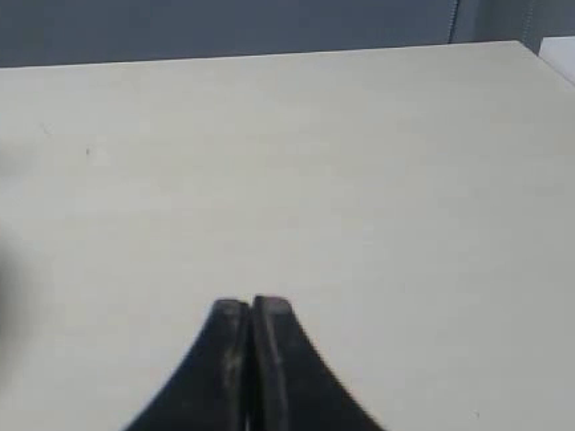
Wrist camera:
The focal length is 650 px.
Operator: the depth at pixel column 403, row 157?
Robot: 520 millimetres
Operator: Is pixel column 474, row 271 nearer the camera than pixel column 433, row 81, or is it the reverse?
Robot: pixel column 474, row 271
Operator: Find the distance between pixel column 403, row 157 and pixel column 433, row 81.
Robot: 142 millimetres
Operator: For this image, determine the depth of pixel column 23, row 100.
Robot: 583 millimetres
Operator: Range to pixel column 186, row 369?
Robot: 91 millimetres
Operator: How far are pixel column 23, row 100 and pixel column 186, row 369 from each other?
Robot: 557 millimetres
